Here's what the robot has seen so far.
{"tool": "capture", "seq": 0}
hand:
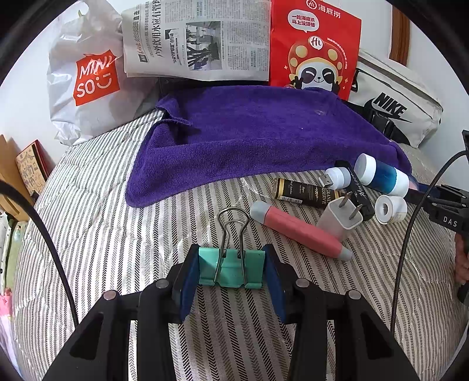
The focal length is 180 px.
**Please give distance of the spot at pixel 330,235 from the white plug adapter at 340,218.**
0.015 metres.

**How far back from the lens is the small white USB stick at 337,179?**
0.150 metres.

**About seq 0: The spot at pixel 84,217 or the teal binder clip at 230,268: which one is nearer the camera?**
The teal binder clip at 230,268.

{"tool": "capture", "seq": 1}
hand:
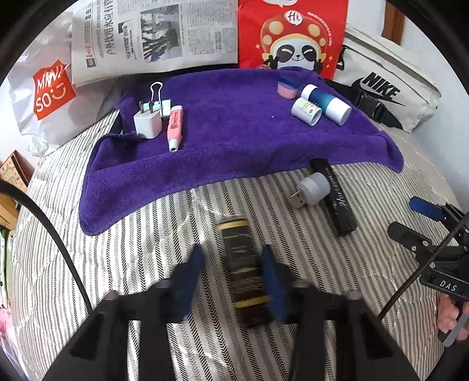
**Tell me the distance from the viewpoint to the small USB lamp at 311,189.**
0.133 metres.

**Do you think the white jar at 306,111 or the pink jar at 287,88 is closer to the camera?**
The white jar.

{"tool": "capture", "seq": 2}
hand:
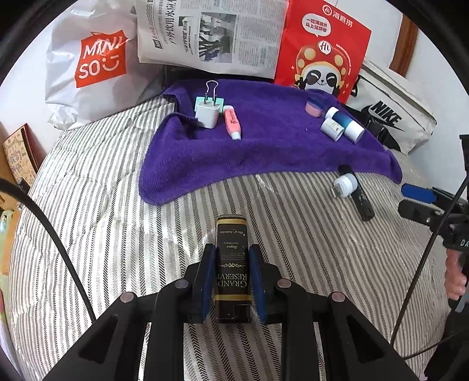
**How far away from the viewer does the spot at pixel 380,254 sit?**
0.141 metres.

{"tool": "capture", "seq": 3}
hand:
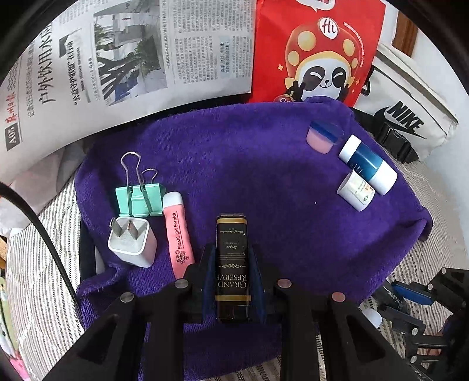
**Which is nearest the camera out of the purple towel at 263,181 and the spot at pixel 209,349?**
The spot at pixel 209,349.

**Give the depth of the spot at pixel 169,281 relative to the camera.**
0.115 metres.

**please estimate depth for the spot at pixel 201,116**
0.166 metres.

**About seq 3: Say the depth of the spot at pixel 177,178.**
0.160 metres.

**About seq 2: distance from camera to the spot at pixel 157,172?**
0.142 metres.

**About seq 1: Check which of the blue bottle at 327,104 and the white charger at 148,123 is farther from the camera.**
The blue bottle.

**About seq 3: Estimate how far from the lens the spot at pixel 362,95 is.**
0.225 metres.

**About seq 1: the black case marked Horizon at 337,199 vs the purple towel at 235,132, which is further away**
The purple towel.

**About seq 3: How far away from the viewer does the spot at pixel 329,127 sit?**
0.168 metres.

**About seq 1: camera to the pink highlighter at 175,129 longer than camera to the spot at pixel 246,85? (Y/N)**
N.

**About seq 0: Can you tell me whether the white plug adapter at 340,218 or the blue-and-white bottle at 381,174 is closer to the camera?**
The white plug adapter.

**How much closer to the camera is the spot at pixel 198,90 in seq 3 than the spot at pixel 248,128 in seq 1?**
0.045 metres.

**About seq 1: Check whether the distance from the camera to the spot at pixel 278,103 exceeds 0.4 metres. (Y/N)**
N.

